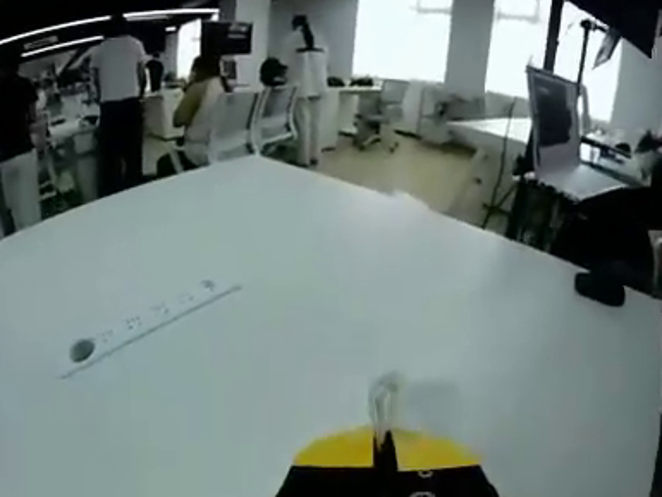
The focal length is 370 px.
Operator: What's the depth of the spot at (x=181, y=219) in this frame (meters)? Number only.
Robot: 0.718
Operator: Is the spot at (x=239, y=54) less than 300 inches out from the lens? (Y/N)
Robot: Y
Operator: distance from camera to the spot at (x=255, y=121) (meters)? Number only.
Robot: 2.446
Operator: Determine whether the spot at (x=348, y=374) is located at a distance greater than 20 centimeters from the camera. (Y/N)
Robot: Y
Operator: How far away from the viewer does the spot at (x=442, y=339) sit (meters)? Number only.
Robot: 0.415
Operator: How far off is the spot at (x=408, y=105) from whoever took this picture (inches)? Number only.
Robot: 186.0
